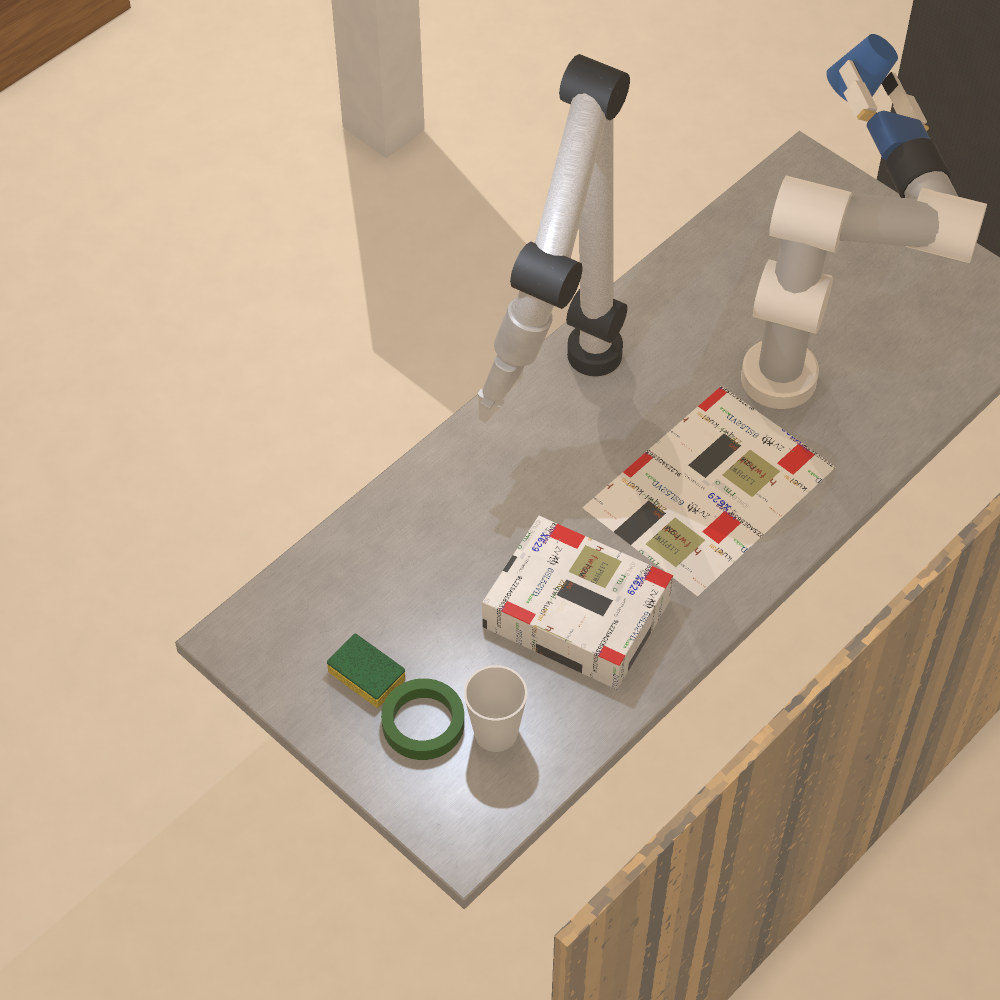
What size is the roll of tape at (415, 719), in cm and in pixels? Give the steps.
Actual size: about 10.6 cm
Edge pixels: (381, 719), (464, 719)
Size in pixels = 464 - 381 = 83 px
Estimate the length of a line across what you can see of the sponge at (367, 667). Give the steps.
Actual size: about 6.2 cm
Edge pixels: (352, 689), (379, 651)
Size in pixels = sqrt((379 - 352)^2 + (689 - 651)^2) = 47 px
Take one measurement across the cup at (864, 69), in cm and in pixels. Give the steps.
Actual size: about 6.5 cm
Edge pixels: (849, 51), (878, 86)
Size in pixels = sqrt((878 - 849)^2 + (86 - 51)^2) = 45 px
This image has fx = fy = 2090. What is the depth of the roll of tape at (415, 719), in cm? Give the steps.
Distance = focal length * actual size / size in pixels = 2090 * 10.6 / 83 = 266.9 cm
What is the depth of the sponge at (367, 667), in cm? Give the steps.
Distance = focal length * actual size / size in pixels = 2090 * 6.2 / 47 = 275.7 cm
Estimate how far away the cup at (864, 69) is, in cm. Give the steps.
Distance = focal length * actual size / size in pixels = 2090 * 6.5 / 45 = 301.9 cm
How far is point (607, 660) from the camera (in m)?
2.680
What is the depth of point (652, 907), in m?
2.537
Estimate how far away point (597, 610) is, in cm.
272.2
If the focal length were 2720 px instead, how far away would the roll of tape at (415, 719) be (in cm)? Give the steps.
Distance = focal length * actual size / size in pixels = 2720 * 10.6 / 83 = 347.4 cm
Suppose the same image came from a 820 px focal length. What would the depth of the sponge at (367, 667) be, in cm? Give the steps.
Distance = focal length * actual size / size in pixels = 820 * 6.2 / 47 = 108.2 cm
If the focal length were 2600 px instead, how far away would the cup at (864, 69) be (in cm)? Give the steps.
Distance = focal length * actual size / size in pixels = 2600 * 6.5 / 45 = 375.6 cm
